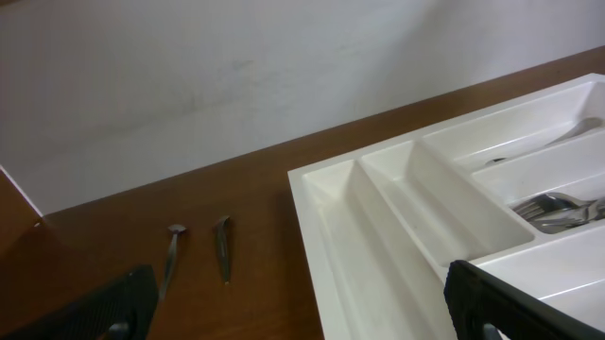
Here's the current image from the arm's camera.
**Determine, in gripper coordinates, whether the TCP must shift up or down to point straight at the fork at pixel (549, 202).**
down

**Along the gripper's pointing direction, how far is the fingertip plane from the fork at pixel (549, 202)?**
0.183 meters

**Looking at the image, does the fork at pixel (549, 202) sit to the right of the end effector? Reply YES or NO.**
YES

